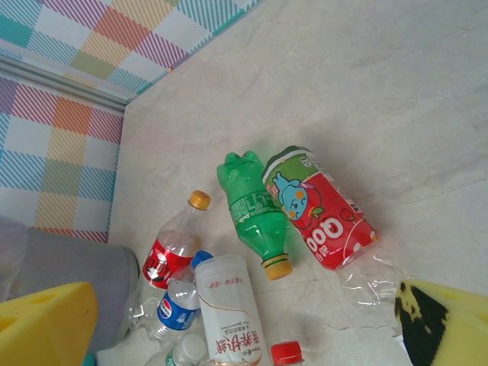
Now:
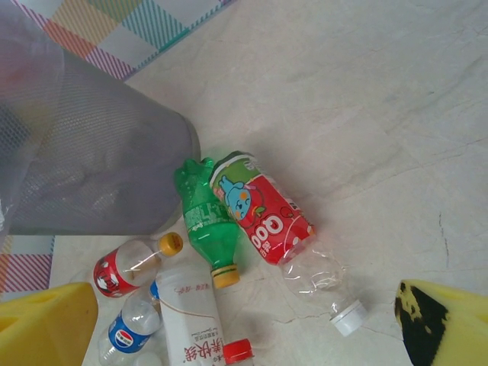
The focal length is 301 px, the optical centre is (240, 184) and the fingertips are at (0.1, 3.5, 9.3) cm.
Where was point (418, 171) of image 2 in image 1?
out of view
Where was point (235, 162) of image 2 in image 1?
[291, 158]
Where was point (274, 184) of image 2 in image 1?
[334, 182]
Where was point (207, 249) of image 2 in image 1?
[254, 241]
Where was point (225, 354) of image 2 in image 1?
[273, 354]
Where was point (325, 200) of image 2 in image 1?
[392, 202]
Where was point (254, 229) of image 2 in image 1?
[310, 231]
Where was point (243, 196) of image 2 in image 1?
[299, 195]
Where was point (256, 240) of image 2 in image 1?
[312, 243]
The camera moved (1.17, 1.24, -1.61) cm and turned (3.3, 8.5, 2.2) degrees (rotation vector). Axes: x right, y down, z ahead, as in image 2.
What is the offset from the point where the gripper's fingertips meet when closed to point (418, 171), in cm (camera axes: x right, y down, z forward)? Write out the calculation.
Match in image 1: out of view, so can't triangulate
Depth by eye: about 26.8 cm
Right of the camera: about 16.0 cm
Down from the camera: about -1.1 cm
From the fingertips = (right, down, depth) - fingertips = (16.0, -1.1, 26.8) - (0.1, 3.5, 9.3) = (15.9, -4.6, 17.5) cm
Is that point where the fingertips would close? no
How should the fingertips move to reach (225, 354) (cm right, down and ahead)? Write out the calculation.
Match in image 1: (273, 354)
Lens distortion: small
With the camera's turn undone = (273, 354) rotated by (-3.3, -8.5, -2.2) degrees = (236, 376)
Parallax in y = 376 - 354 = 22 px
Pixels from centre = 376 - 184 = 192 px
Depth = (focal length * move down - pixels from centre * move ahead) / parallax = (301 * 1.24 - 192 * (-1.61)) / 22 = (373.24 - (-309.12)) / 22 = 682.36 / 22 = 31.0 cm
Right of the camera: about -1.6 cm
Down from the camera: about 17.7 cm
From the fingertips = (right, down, depth) - fingertips = (-1.6, 17.7, 31.0) - (0.1, 3.5, 9.3) = (-1.7, 14.2, 21.7) cm
Is that point where the fingertips would close? no
